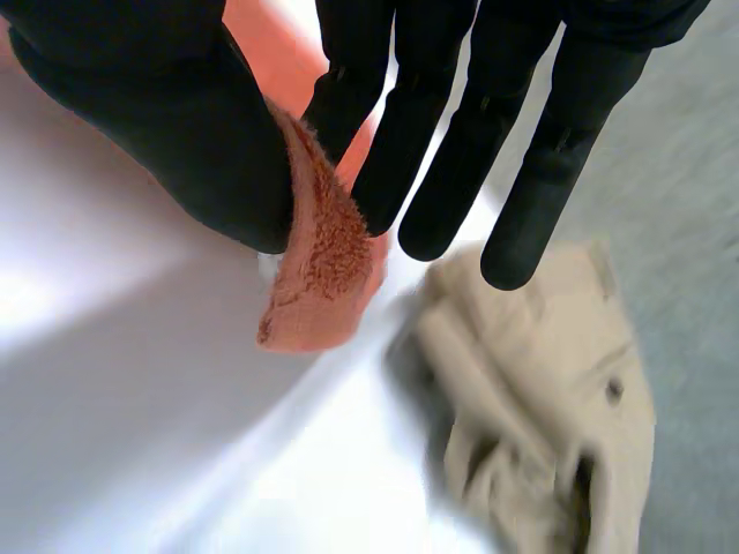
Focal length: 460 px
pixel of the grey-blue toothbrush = Not visible
